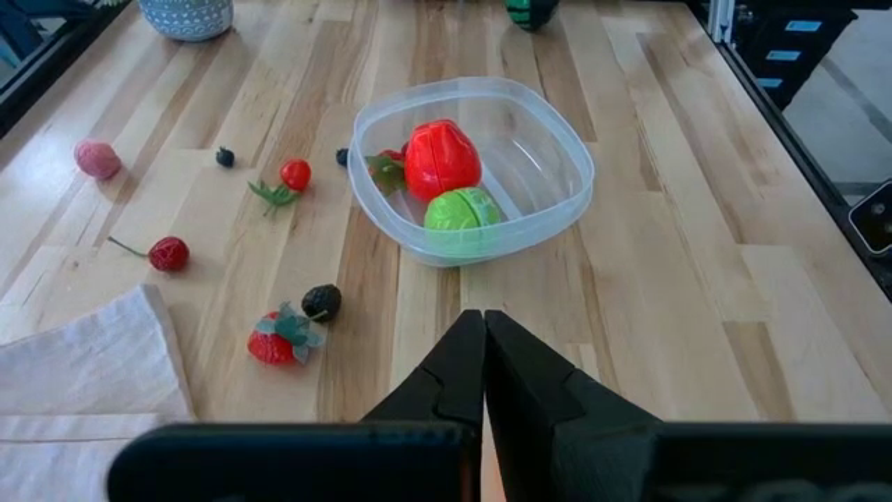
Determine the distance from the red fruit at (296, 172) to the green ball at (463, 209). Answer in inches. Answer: Estimated: 5.9 inches.
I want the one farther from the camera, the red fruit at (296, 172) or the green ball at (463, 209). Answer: That would be the red fruit.
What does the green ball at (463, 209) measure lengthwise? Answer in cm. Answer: It's about 4.8 centimeters long.
